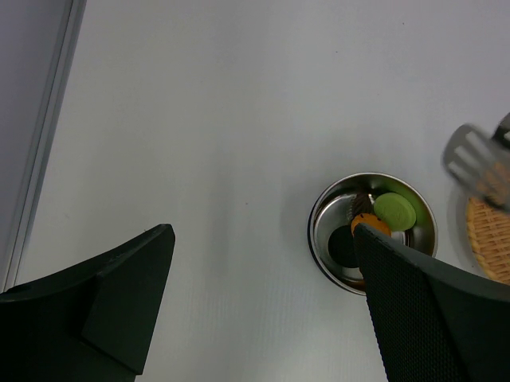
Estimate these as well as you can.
Input: whats the distance gripper tips -> the round shiny steel bowl at pixel (330, 214)
Answer in a sentence.
Output: The separation between the fingertips and the round shiny steel bowl at pixel (330, 214) measures 218 millimetres.
